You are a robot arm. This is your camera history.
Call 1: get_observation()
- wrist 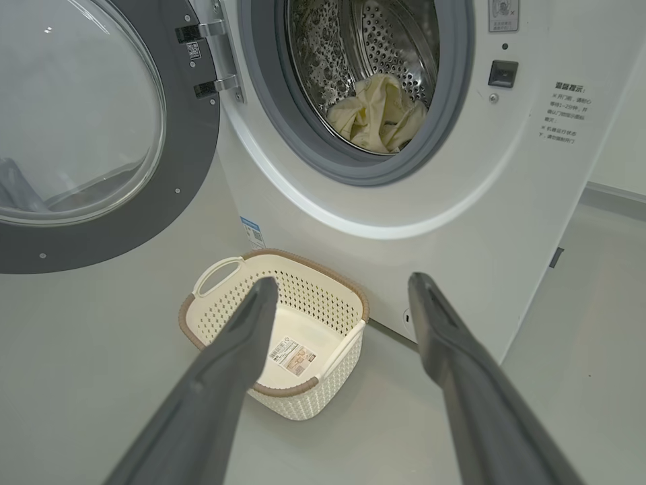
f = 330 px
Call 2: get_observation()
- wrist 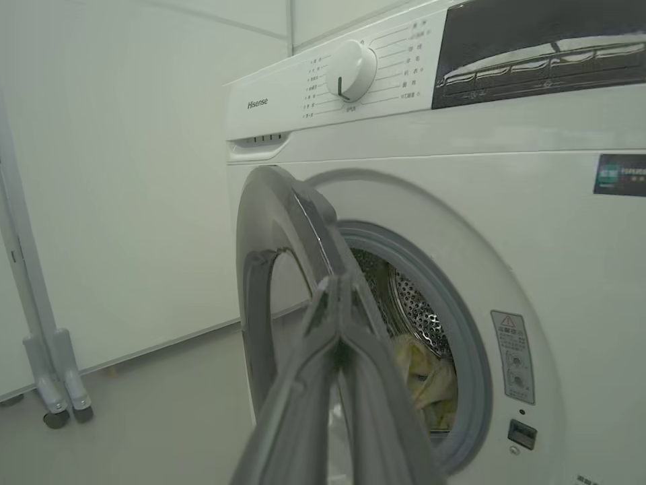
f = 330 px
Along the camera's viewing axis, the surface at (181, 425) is 90 centimetres out.
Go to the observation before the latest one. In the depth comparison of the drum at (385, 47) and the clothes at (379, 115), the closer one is the clothes.
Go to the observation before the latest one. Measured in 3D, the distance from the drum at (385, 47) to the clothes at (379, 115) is 20 centimetres.
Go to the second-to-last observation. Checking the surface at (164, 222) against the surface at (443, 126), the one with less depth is the surface at (443, 126).
